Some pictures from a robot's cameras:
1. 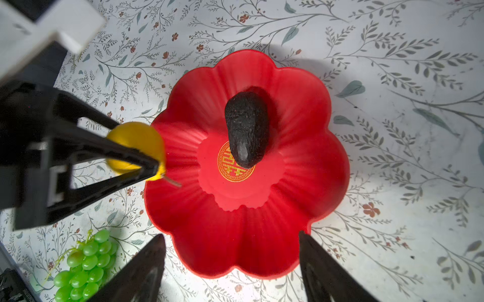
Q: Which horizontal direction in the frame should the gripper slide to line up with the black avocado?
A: Right
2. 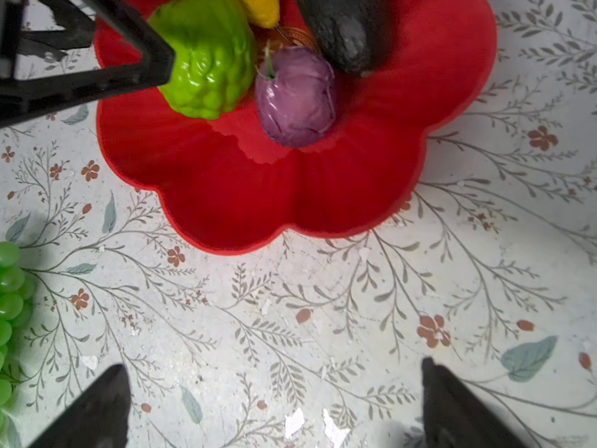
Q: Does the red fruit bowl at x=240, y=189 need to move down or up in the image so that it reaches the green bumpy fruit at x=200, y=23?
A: Up
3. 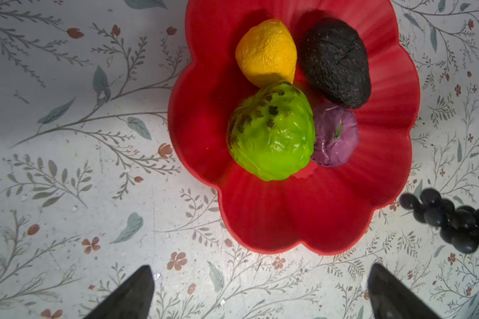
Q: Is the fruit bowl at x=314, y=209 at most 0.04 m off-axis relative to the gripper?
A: No
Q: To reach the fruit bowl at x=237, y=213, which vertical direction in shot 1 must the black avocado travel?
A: Down
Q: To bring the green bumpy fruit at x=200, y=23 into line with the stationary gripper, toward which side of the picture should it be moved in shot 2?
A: Right
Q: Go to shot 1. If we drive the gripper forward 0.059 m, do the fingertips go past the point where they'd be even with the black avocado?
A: No
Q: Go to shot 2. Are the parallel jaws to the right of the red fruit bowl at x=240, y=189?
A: Yes
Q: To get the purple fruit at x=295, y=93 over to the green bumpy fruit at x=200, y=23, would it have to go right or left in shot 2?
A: Left
